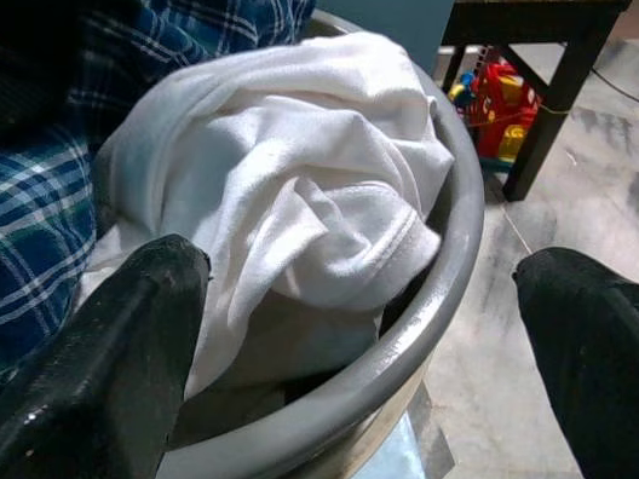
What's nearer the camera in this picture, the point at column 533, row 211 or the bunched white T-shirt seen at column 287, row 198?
The bunched white T-shirt seen at column 287, row 198.
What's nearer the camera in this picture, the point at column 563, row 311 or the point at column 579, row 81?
The point at column 563, row 311.
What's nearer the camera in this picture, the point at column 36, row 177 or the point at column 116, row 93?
The point at column 36, row 177.
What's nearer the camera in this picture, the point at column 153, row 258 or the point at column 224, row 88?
The point at column 153, row 258.
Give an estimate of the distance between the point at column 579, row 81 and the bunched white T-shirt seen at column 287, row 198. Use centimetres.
86.8 centimeters.
